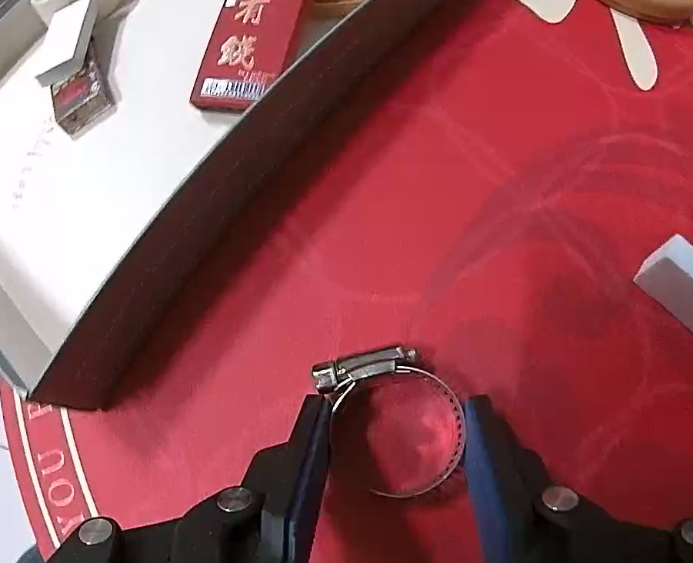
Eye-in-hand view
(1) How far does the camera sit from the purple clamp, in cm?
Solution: not found
